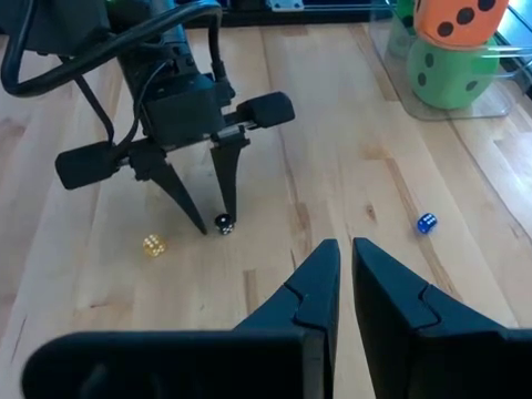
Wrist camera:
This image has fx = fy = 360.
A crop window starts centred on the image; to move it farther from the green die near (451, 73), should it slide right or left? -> left
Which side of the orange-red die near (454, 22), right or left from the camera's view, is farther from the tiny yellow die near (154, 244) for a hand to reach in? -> right
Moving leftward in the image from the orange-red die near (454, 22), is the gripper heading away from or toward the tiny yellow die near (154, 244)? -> toward
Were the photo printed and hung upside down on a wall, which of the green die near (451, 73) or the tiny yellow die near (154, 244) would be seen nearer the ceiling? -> the tiny yellow die
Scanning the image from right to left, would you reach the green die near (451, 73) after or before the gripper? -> before
